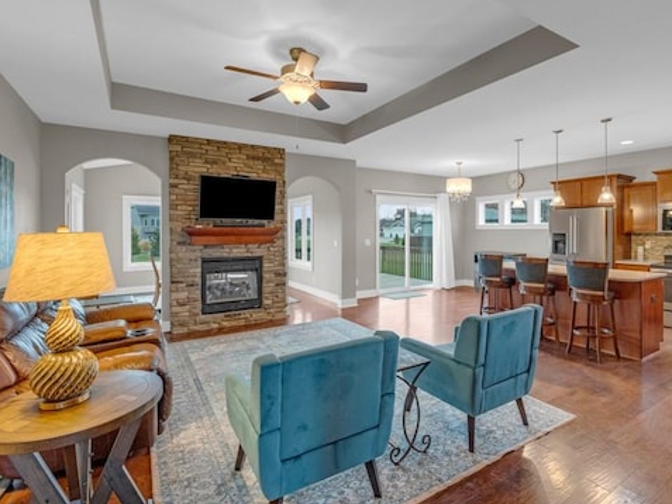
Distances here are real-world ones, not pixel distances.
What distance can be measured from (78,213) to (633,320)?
28.9 feet

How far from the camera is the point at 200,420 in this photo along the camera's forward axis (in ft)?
9.52

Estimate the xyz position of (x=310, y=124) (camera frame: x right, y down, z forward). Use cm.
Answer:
(-34, -179, 524)

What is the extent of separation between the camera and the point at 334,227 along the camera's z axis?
7161mm

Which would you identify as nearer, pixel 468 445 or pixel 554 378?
pixel 468 445

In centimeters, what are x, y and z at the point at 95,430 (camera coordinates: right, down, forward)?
(-90, 67, 151)

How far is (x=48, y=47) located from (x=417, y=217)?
7.02 meters

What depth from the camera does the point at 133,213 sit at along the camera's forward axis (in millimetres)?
8213

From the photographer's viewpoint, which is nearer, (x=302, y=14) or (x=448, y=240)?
(x=302, y=14)

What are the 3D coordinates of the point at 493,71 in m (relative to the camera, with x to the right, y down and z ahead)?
(1.37, -1.57, 3.11)

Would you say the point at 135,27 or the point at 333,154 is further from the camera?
the point at 333,154

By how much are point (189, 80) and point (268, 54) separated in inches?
45.4

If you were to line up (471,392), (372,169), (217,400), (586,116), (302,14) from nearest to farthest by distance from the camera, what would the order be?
(471,392)
(302,14)
(217,400)
(586,116)
(372,169)

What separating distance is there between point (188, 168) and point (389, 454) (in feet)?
14.5

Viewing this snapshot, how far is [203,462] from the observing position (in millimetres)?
2380

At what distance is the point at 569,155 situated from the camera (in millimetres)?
6179

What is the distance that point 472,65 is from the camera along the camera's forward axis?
3.31 m

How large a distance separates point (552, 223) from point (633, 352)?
318 centimetres

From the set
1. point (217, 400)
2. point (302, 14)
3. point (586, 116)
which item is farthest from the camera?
point (586, 116)

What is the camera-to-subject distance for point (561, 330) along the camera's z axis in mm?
4517

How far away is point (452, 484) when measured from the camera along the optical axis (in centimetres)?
208

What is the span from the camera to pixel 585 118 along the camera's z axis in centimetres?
416

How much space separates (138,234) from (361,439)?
786cm
